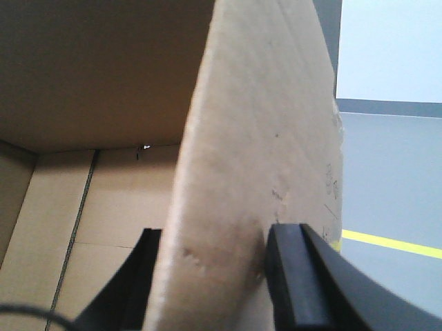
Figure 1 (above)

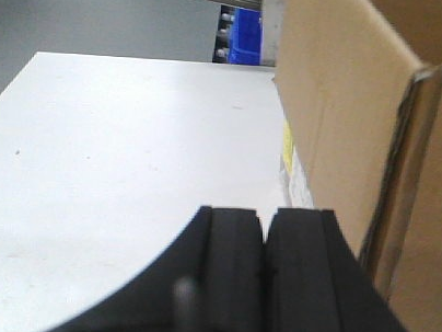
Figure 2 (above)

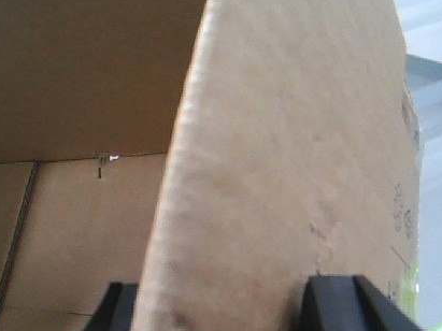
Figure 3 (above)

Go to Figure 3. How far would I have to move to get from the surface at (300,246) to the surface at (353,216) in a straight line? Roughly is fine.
About 45mm

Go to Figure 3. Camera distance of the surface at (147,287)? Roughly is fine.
About 78mm

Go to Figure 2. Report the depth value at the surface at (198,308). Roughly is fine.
About 80mm

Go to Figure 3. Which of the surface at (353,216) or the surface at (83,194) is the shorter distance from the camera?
The surface at (353,216)

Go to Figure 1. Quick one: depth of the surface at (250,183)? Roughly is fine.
About 108mm

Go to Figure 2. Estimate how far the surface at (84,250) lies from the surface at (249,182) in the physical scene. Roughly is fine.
About 177mm

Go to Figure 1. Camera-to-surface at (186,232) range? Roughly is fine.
About 80mm

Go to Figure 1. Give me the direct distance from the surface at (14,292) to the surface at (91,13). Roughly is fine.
About 345mm

